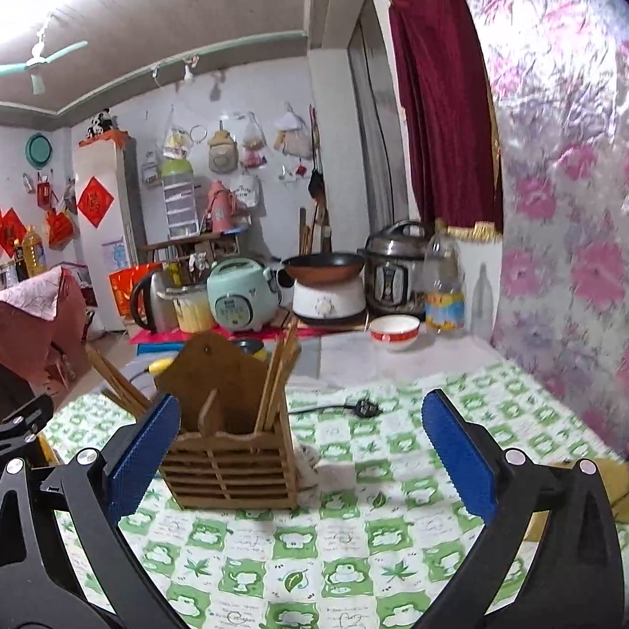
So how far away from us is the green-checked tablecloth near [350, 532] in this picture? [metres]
0.232 m
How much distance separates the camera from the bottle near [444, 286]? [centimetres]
67.0 cm
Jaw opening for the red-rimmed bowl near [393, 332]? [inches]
4.5 in
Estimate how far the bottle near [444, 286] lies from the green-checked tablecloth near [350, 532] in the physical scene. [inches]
23.7 in
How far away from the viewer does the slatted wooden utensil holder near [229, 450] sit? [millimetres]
252 mm
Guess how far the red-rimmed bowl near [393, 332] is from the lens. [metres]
0.638 m
